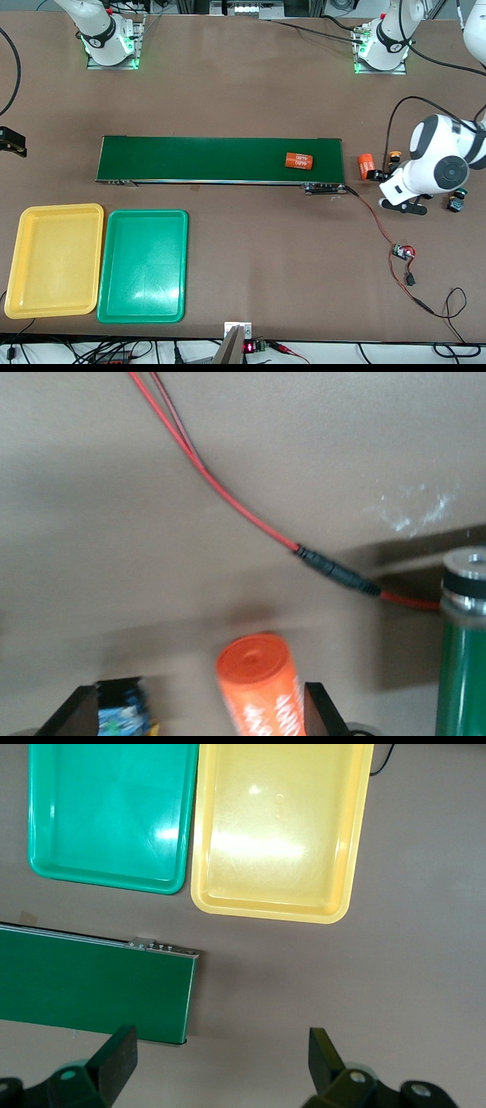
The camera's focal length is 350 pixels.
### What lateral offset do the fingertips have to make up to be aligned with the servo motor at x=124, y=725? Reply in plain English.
The side-to-side move that centers the gripper on the servo motor at x=124, y=725 is 2.1 in to the left.

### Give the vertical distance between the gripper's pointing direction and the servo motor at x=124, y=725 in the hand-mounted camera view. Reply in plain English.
The TCP, moving up or down in the tool frame to center on the servo motor at x=124, y=725, needs to go 1.9 in down.

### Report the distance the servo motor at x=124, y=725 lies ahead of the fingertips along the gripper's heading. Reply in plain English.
The along-axis distance from the fingertips to the servo motor at x=124, y=725 works out to 2.1 in.

